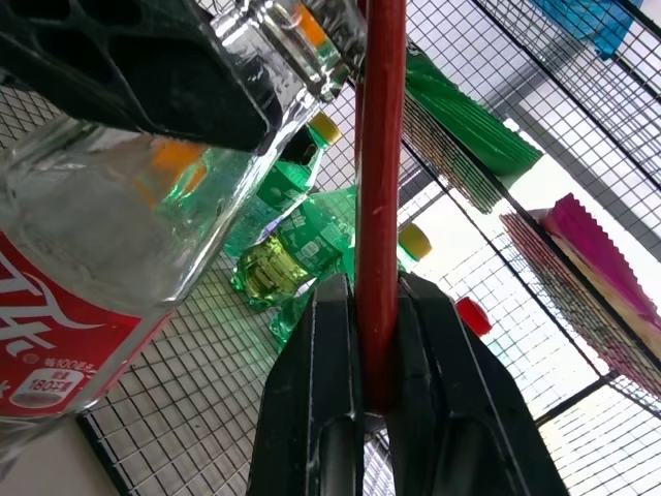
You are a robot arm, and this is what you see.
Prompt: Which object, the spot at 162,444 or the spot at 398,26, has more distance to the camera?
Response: the spot at 162,444

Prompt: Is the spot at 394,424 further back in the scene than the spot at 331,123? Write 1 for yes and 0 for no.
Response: 0

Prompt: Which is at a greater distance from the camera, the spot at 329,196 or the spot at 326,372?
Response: the spot at 329,196

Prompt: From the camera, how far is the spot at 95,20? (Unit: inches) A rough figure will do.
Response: 2 inches

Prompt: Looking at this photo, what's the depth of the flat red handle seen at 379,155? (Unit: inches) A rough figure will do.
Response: 3 inches

